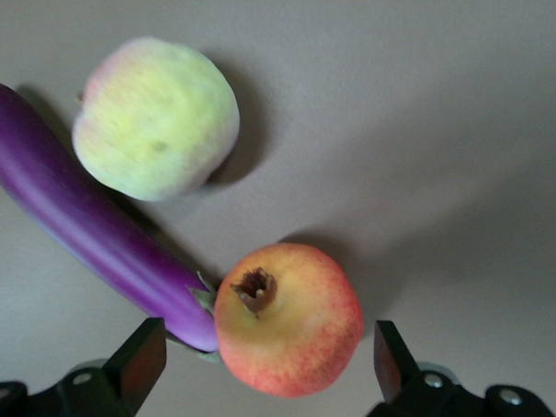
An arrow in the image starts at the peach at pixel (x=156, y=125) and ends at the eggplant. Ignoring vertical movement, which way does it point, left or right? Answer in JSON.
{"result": "left"}
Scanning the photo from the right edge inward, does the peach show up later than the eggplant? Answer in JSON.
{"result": "no"}
